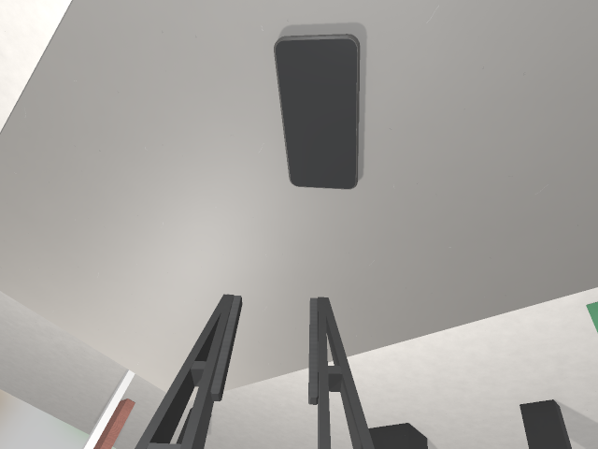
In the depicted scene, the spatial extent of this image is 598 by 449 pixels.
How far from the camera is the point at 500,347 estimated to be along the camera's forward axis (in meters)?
1.746

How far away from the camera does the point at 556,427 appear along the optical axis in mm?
1828

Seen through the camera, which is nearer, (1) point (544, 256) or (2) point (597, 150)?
(2) point (597, 150)

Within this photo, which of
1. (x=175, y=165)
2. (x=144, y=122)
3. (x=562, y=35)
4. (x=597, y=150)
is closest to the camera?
(x=562, y=35)

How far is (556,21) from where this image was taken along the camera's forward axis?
29.3cm

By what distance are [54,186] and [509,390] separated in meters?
2.167

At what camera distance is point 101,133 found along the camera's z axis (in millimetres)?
451

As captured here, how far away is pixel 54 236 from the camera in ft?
1.966

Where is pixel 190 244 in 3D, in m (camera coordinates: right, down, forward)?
(-0.152, 0.028, 0.546)

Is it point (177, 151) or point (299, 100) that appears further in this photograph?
point (177, 151)

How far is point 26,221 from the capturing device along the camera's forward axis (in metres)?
0.589

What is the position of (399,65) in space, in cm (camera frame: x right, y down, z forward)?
(8.6, -13.7, 33.5)

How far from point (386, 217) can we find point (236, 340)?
1.257 feet

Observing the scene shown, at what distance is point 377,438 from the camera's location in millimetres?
2454

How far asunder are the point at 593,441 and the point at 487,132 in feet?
8.404

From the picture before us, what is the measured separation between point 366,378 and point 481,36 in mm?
2109

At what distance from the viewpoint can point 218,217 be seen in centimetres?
50.0
